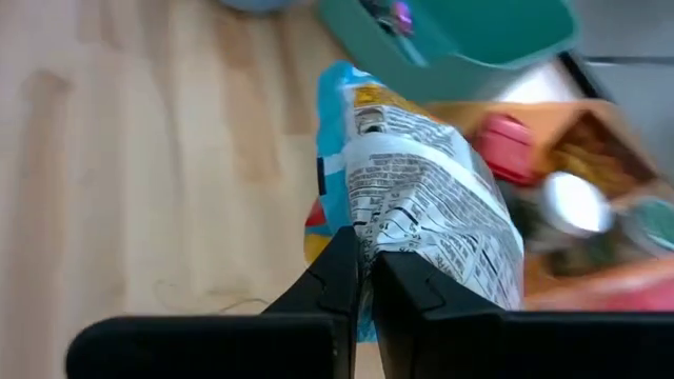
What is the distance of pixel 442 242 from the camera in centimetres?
10.4

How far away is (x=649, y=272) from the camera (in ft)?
0.89

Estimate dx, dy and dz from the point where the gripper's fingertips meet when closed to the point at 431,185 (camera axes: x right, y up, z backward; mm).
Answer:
(21, 19, -4)

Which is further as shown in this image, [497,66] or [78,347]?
[497,66]

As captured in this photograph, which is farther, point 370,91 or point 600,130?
point 600,130

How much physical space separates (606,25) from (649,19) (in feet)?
1.55

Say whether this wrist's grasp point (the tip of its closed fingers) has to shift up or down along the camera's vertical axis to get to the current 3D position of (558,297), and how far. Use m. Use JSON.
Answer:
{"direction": "down", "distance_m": 0.066}

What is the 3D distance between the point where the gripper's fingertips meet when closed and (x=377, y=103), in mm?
57

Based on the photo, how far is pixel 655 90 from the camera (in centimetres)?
205.0

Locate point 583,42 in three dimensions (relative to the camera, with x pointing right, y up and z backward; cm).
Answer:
(157.0, 90.8, -213.8)

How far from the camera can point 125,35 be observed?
0.36m

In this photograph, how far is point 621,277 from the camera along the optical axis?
270 mm

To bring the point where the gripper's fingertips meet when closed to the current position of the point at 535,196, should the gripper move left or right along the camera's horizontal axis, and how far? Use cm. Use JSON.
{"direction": "right", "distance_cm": 14.2}

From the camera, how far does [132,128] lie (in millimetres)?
316

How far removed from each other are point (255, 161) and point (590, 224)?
0.28m

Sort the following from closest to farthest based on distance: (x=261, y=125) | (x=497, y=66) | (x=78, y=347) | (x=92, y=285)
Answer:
(x=78, y=347)
(x=92, y=285)
(x=497, y=66)
(x=261, y=125)

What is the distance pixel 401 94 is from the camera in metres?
0.36

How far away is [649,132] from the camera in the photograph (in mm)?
1854

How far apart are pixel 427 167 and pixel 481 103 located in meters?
0.25

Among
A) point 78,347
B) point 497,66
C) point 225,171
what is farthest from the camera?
point 225,171

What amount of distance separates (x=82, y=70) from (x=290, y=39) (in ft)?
0.72

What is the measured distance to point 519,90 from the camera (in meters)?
0.46

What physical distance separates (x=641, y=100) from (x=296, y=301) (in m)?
2.68

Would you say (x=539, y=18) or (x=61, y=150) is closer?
(x=61, y=150)

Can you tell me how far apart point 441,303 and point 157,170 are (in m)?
0.30

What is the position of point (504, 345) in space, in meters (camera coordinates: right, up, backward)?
(0.017, -0.016, -0.035)

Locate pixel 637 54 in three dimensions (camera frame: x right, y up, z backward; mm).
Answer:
(1959, 857, -2196)
